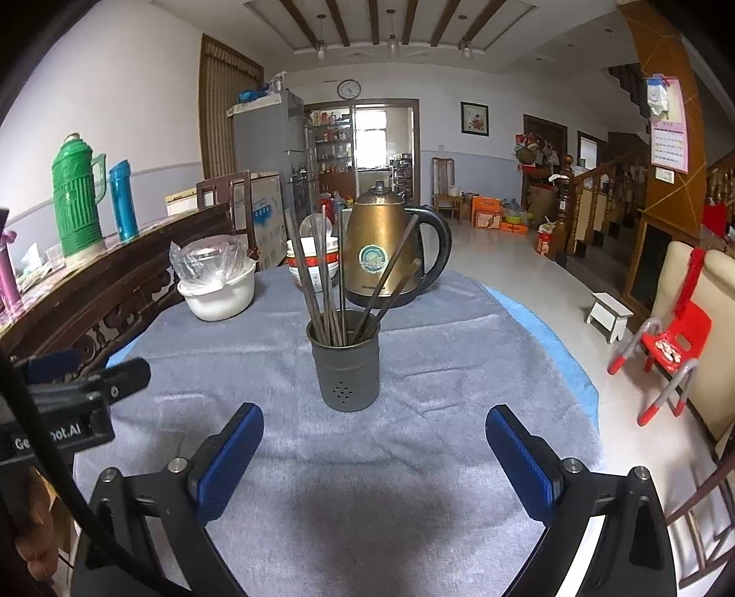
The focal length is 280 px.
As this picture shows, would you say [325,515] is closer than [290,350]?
Yes

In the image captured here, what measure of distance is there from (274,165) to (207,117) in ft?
2.949

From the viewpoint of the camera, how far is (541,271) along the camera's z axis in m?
2.357

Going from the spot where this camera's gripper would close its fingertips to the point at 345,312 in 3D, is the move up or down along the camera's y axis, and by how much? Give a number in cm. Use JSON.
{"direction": "up", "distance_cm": 4.9}

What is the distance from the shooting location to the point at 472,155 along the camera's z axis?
3.733m

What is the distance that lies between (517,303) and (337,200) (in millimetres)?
3818

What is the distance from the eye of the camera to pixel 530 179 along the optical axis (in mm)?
3817

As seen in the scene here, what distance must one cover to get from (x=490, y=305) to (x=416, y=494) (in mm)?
414

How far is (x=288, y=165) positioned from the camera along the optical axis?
2.432 meters

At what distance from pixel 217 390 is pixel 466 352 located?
37.5 centimetres

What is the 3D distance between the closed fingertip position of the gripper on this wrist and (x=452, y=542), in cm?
17.9

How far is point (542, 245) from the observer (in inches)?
108.60

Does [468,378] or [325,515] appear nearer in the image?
[325,515]

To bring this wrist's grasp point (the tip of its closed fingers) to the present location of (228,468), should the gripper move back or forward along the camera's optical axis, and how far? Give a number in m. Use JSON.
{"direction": "back", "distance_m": 0.054}

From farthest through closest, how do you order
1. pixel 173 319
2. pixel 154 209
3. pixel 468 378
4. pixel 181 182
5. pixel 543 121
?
pixel 543 121 > pixel 181 182 > pixel 154 209 > pixel 173 319 > pixel 468 378

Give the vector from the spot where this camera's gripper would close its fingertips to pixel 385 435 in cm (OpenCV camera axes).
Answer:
(1.4, 8.9, 16.6)

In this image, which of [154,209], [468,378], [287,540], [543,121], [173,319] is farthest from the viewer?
[543,121]

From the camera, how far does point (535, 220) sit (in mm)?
3809

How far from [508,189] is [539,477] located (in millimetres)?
5048

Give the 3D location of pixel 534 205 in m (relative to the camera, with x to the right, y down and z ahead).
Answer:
(2.654, -1.904, 3.754)

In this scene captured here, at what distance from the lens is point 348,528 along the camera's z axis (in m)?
0.203

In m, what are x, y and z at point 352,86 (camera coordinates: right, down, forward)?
(-0.290, -3.612, 3.178)

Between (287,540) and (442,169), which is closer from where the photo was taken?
(287,540)

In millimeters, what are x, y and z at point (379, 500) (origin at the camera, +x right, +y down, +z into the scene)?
(7, 167, 228)

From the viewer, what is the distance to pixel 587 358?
4.085ft

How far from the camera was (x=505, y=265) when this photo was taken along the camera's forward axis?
96.37 inches

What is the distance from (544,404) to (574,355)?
135.4cm
